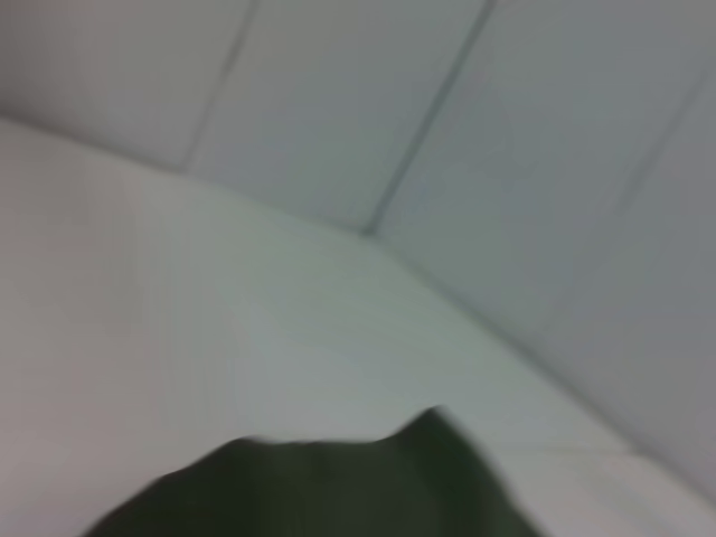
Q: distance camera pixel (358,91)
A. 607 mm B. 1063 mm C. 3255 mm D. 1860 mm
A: B
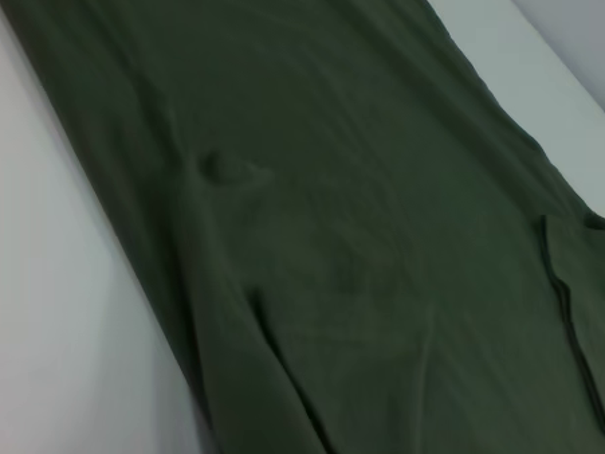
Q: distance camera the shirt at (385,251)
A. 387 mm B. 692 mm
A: A
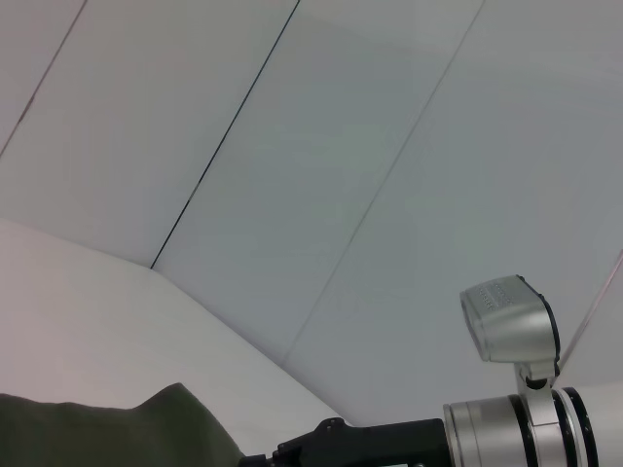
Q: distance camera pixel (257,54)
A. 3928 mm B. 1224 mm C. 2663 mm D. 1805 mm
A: B
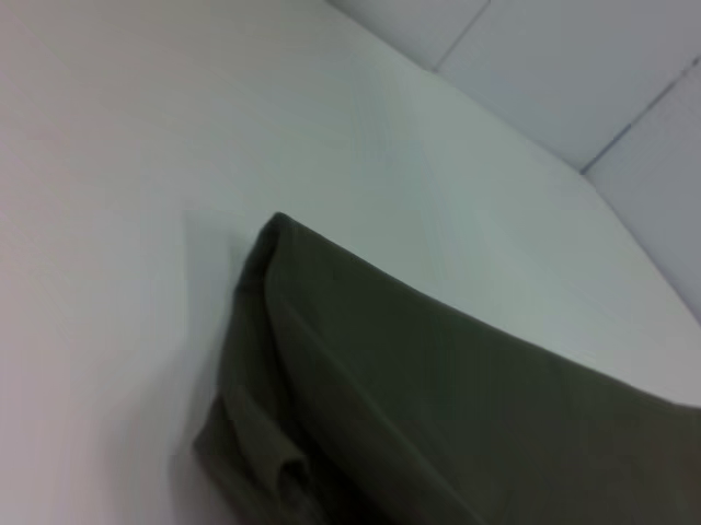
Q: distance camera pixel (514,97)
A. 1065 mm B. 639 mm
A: A
